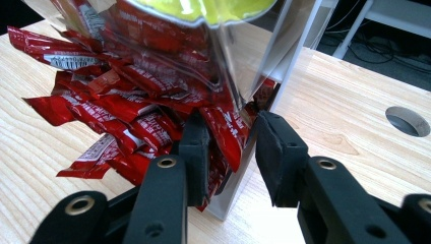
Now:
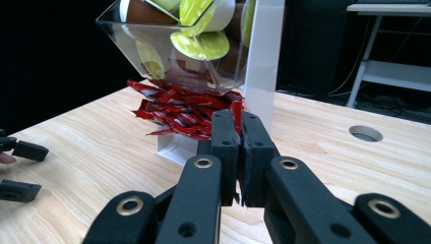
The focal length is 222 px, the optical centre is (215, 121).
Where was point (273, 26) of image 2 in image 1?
out of view
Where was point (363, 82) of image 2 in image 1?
[364, 20]
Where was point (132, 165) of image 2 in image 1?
[68, 165]
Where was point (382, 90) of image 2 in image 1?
[379, 31]
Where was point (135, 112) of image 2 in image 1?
[43, 101]
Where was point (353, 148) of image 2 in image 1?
[393, 147]
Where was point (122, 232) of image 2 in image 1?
on the gripper
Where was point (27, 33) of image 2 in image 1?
out of view
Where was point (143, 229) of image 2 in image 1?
on the gripper
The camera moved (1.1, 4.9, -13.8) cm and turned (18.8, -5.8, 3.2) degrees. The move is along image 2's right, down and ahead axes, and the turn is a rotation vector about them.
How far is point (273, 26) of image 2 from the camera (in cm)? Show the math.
Match in image 1: out of view, so can't triangulate
Depth by eye ≈ 25.7 cm
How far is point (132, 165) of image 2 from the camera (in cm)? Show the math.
Match in image 1: (68, 165)
Lens distortion: small
With the camera's turn undone = (68, 165) rotated by (-18.8, 5.8, -3.2) degrees = (87, 252)
Disparity in y = 252 - 165 = 87 px
Pixels from centre = 252 - 121 = 131 px
Depth = (focal length * move down - pixels from centre * move ahead) / disparity = (222 * 4.9 - 131 * (-13.8)) / 87 = (1087.8 - (-1807.8)) / 87 = 2895.6 / 87 = 33.3 cm
